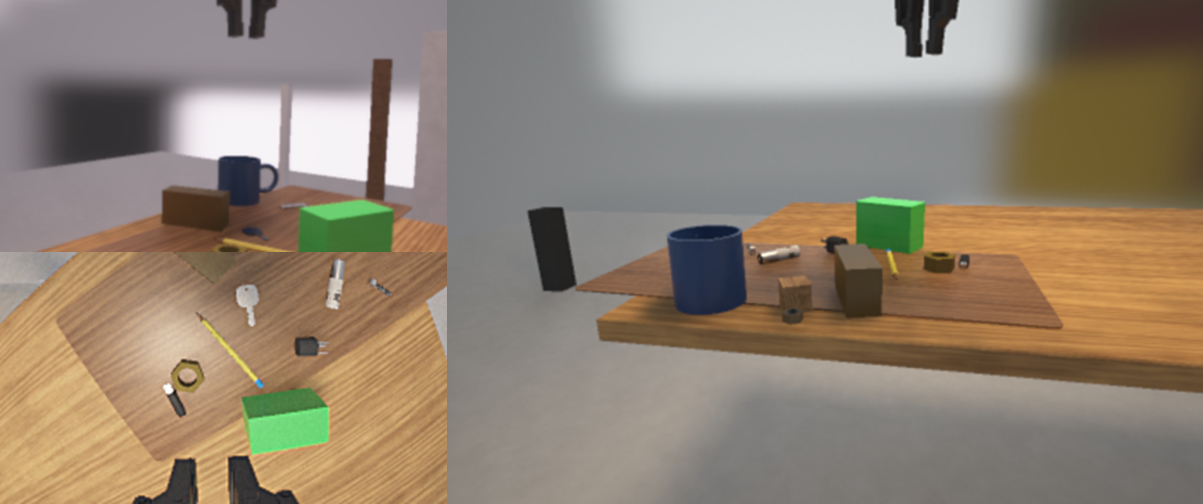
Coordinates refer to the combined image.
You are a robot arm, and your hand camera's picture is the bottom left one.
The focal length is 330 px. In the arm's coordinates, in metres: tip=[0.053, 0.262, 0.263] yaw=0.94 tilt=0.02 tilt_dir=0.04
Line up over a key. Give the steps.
Key: at (247, 299)
Going straight down, the gripper lands at: (205, 356)
Gap right in the picture ≈ 0.057 m
Gap up in the picture ≈ 0.074 m
Picture right, in the arm's axes = (cos(yaw), sin(yaw)) = (cos(0.94), sin(0.94)) = (0.590, 0.808)
Picture up, in the arm's axes = (-sin(yaw), cos(yaw)) = (-0.808, 0.590)
Move = gap right × picture right + gap up × picture up = 0.057 × (0.590, 0.808) + 0.074 × (-0.808, 0.590) = (-0.026, 0.090) m
Target = tip + move = (0.053, 0.262) + (-0.026, 0.090) = (0.027, 0.352) m
Length of the move = √((-0.026)² + 0.090²) = 0.094 m
Lined up before the move (within 0.02 m)? 0.094 ≥ 0.02, so no
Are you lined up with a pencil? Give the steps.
Pencil: at (230, 351)
Going straight down, the gripper lands at: (205, 356)
Gap right in the picture ≈ 0.033 m
Gap up in the picture ≈ 0.008 m
Picture right, in the arm's axes = (cos(yaw), sin(yaw)) = (cos(0.94), sin(0.94)) = (0.590, 0.808)
Picture up, in the arm's axes = (-sin(yaw), cos(yaw)) = (-0.808, 0.590)
Move = gap right × picture right + gap up × picture up = 0.033 × (0.590, 0.808) + 0.008 × (-0.808, 0.590) = (0.013, 0.031) m
Target = tip + move = (0.053, 0.262) + (0.013, 0.031) = (0.066, 0.293) m
Length of the move = √(0.013² + 0.031²) = 0.034 m
Lined up (within 0.02 m)? 0.034 ≥ 0.02, so no
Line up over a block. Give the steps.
Block: at (285, 420)
Going straight down, the gripper lands at: (205, 356)
Gap right in the picture ≈ 0.092 m
Gap up in the picture ≈ -0.064 m
Picture right, in the arm's axes = (cos(yaw), sin(yaw)) = (cos(0.94), sin(0.94)) = (0.590, 0.808)
Picture up, in the arm's axes = (-sin(yaw), cos(yaw)) = (-0.808, 0.590)
Move = gap right × picture right + gap up × picture up = 0.092 × (0.590, 0.808) + (-0.064) × (-0.808, 0.590) = (0.106, 0.037) m
Target = tip + move = (0.053, 0.262) + (0.106, 0.037) = (0.159, 0.299) m
Length of the move = √(0.106² + 0.037²) = 0.112 m
Lined up before the move (within 0.02 m)? 0.112 ≥ 0.02, so no
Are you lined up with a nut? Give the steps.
Nut: at (183, 383)
Going straight down, the gripper lands at: (205, 356)
Gap right in the picture ≈ -0.030 m
Gap up in the picture ≈ -0.034 m
Picture right, in the arm's axes = (cos(yaw), sin(yaw)) = (cos(0.94), sin(0.94)) = (0.590, 0.808)
Picture up, in the arm's axes = (-sin(yaw), cos(yaw)) = (-0.808, 0.590)
Move = gap right × picture right + gap up × picture up = -0.030 × (0.590, 0.808) + (-0.034) × (-0.808, 0.590) = (0.010, -0.044) m
Target = tip + move = (0.053, 0.262) + (0.010, -0.044) = (0.063, 0.218) m
Length of the move = √(0.010² + (-0.044)²) = 0.045 m
Lined up (within 0.02 m)? 0.045 ≥ 0.02, so no
